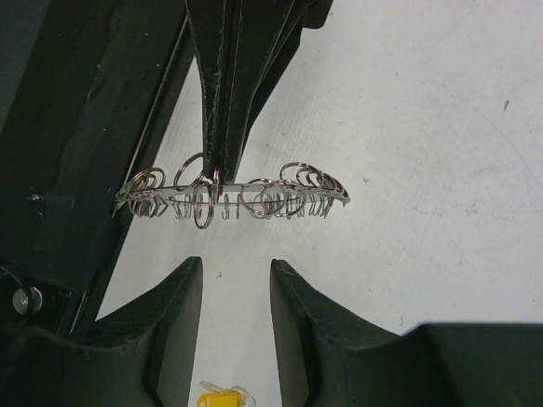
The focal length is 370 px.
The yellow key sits 30 centimetres from the gripper's fingertips.
